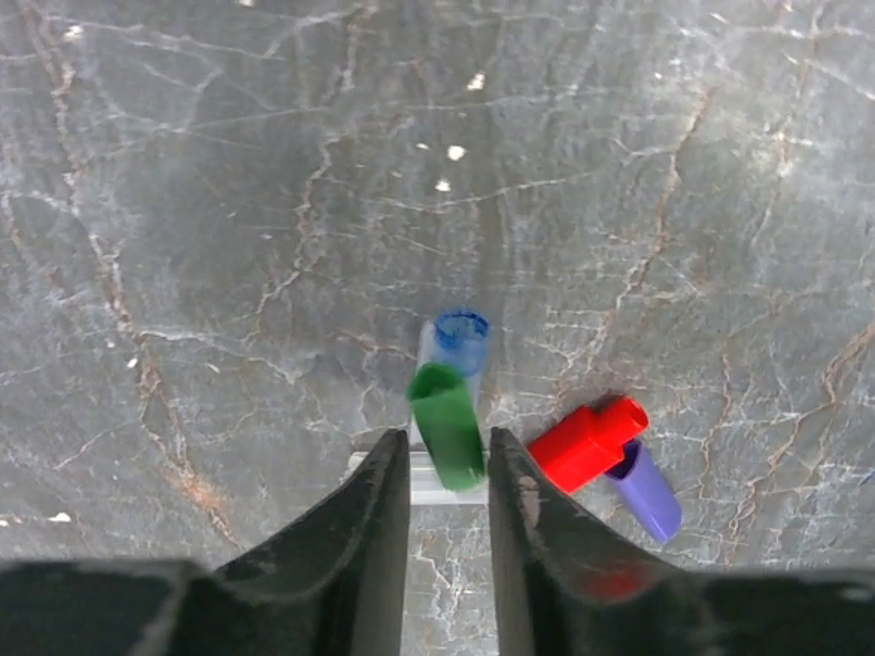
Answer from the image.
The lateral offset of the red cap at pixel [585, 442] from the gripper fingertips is 33 millimeters right.
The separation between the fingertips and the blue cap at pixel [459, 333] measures 26 millimeters.
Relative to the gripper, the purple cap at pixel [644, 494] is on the right.
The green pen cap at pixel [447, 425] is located 20 millimeters from the end effector's fingertips.
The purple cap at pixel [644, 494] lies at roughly 166 millimeters from the camera.
